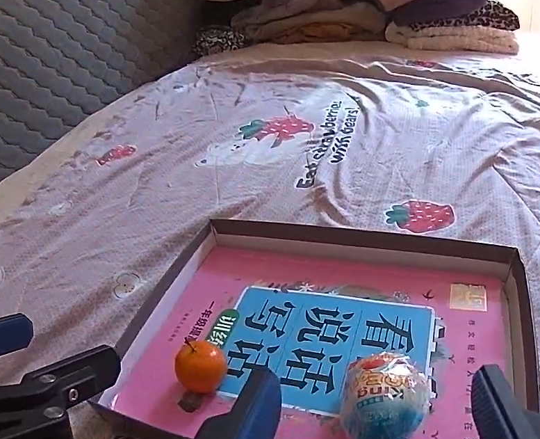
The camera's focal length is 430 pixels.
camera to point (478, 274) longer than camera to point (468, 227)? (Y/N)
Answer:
N.
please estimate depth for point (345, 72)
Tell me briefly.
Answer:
Estimated at 33.0 inches.
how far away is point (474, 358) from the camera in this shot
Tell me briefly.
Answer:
10.7 inches or so.
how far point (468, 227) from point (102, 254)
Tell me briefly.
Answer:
About 15.7 inches, straight-line.
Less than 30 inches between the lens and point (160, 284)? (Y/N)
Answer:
Y.
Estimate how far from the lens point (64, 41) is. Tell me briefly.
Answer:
Estimated at 33.9 inches.
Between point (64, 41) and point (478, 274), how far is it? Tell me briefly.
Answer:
Best guess: 38.5 inches.
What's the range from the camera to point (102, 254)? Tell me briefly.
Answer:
Estimated at 18.1 inches.
